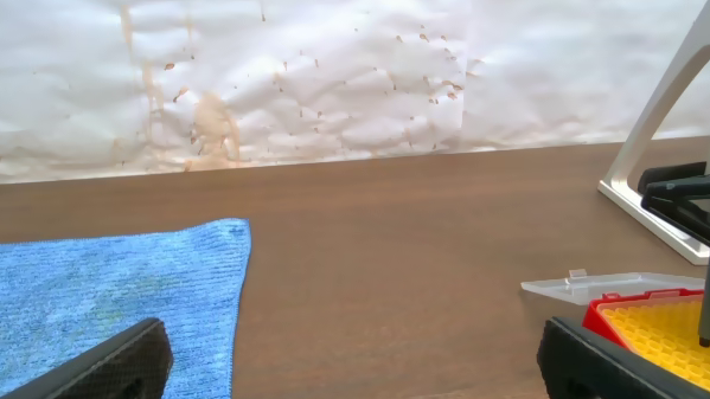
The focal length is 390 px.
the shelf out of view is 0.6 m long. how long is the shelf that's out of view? 0.6 m
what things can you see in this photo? a blue cloth, a red and yellow box with a clear lid, a white stand with black parts and a stained white sheet behind a brown table.
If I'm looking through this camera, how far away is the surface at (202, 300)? 344 mm
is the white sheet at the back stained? yes, it has brown stains
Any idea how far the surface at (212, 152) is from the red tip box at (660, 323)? 563 mm
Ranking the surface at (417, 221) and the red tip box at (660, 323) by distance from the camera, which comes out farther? the surface at (417, 221)
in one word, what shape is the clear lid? rectangular
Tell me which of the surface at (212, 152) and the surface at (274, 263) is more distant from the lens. the surface at (212, 152)
